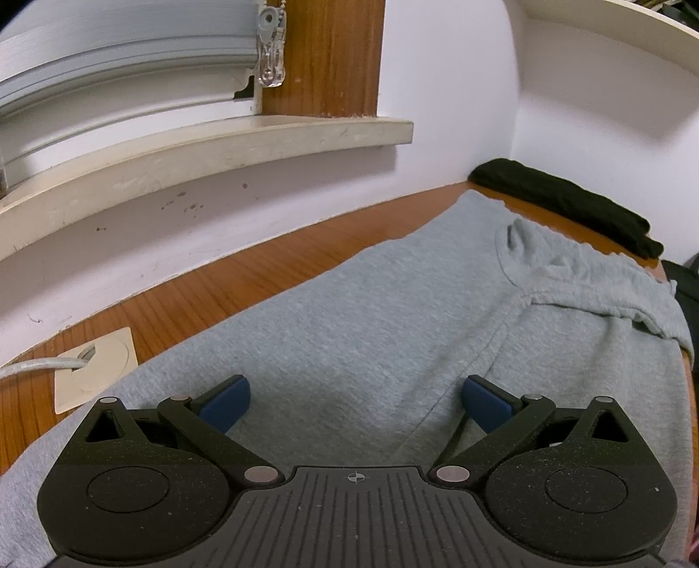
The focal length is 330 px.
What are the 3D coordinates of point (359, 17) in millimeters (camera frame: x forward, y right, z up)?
(232, 1, 272)

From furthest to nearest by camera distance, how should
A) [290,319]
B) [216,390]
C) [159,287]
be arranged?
1. [159,287]
2. [290,319]
3. [216,390]

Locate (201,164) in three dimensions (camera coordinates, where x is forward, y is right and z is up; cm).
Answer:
(19.0, -10.6, 9.0)

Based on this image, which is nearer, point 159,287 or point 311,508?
point 311,508

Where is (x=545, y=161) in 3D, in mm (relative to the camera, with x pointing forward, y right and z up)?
(698, 484, 351)

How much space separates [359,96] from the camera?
0.946 ft

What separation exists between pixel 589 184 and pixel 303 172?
2.442 feet

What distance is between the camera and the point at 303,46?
0.815ft

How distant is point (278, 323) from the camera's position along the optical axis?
186 millimetres

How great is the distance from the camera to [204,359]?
156 mm

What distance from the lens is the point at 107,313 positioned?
0.20 meters

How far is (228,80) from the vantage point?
0.903ft

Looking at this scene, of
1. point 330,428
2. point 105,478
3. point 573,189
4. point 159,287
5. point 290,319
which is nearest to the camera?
point 105,478

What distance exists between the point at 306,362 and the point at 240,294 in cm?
10.0

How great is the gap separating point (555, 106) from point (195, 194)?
82.8 cm

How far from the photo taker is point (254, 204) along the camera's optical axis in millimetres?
282

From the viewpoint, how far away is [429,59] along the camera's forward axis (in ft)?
1.17

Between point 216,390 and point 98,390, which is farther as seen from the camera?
point 98,390

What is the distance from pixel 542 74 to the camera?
1.919ft

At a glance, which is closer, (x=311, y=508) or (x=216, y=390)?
(x=311, y=508)

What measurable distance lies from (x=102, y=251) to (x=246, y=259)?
0.422 feet

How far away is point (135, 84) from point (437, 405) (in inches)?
14.03

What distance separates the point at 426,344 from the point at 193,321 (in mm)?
156
